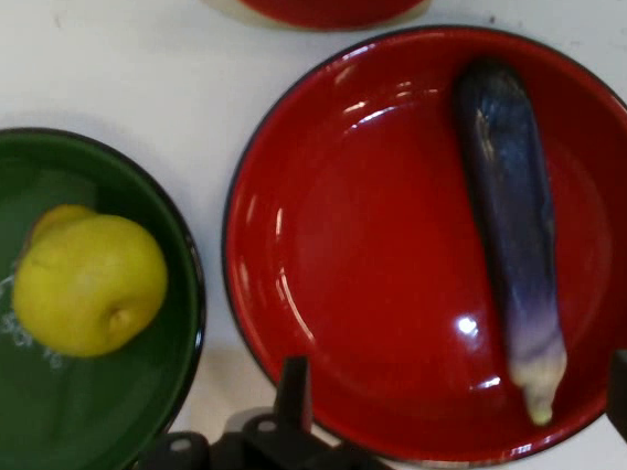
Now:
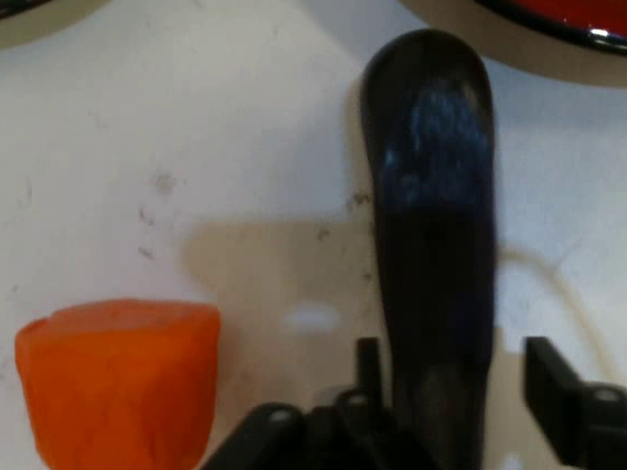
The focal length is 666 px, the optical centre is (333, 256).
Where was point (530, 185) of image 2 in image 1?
out of view
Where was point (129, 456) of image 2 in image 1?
out of view
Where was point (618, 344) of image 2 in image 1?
out of view
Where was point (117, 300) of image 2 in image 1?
out of view
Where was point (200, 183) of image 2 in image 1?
out of view
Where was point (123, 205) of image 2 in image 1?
out of view
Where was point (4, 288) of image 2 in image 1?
out of view
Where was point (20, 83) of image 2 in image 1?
out of view
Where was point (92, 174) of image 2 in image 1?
out of view
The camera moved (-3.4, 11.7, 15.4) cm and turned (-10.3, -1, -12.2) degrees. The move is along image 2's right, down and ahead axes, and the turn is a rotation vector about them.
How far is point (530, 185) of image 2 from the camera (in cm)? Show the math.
Same point in image 1: out of view, so can't triangulate
Depth: about 23.2 cm
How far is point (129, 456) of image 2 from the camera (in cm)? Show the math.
Same point in image 1: out of view, so can't triangulate
Depth: about 19.4 cm
